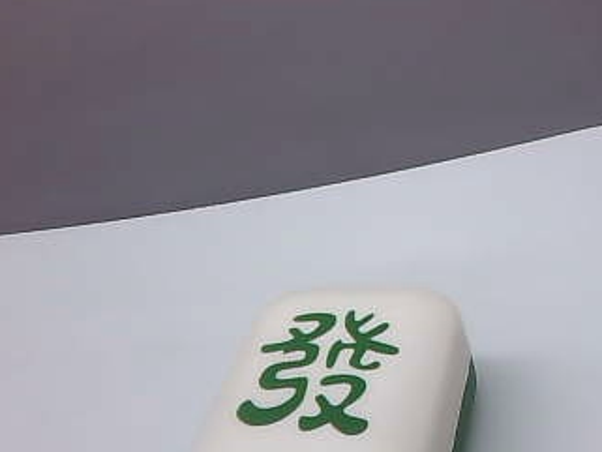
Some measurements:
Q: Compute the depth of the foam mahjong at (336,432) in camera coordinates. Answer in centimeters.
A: Approximately 28 centimeters.
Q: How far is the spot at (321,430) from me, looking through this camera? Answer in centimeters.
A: Somewhere near 28 centimeters.
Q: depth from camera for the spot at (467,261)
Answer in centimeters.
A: Approximately 41 centimeters.
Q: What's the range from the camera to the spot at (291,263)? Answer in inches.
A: Depth: 18 inches.
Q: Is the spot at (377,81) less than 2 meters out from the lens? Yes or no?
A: yes
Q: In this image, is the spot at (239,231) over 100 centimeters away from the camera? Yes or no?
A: no
